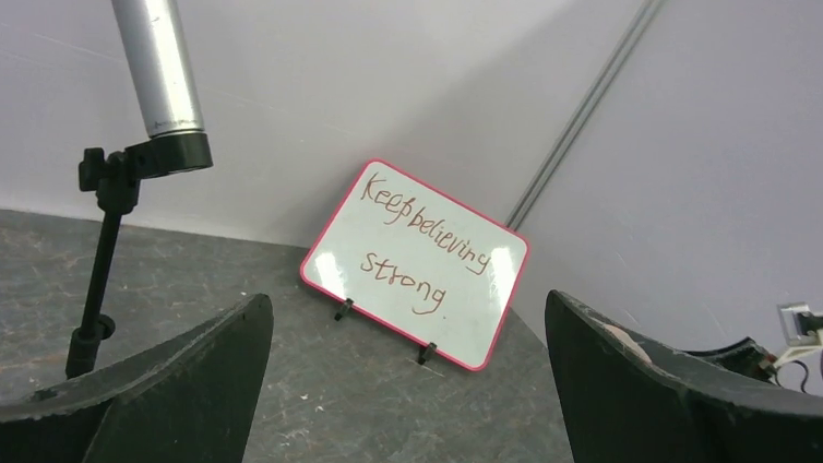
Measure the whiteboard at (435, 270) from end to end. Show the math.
Physical size ≈ 34.5 cm
Edges: (333, 215), (506, 309)
Size in the image = √((506 - 333)² + (309 - 215)²) = 197 px
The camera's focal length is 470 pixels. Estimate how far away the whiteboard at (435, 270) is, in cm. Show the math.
Distance = focal length × physical size / size in the image = 470 × 34.5 / 197 = 82.3 cm
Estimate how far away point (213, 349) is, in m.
0.10
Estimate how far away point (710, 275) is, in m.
0.82
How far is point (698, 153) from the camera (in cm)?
86.4
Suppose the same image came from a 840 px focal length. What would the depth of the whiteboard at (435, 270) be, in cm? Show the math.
Distance = focal length × physical size / size in the image = 840 × 34.5 / 197 = 147.1 cm
